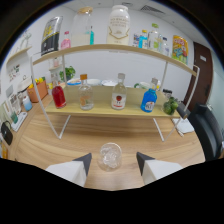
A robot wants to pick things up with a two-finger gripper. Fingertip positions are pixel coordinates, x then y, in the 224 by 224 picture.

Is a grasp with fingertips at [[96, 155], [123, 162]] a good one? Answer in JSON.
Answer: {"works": true}

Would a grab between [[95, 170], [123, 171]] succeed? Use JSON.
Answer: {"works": false, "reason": "misses"}

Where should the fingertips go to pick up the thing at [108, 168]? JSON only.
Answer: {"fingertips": [[96, 157], [124, 159]]}

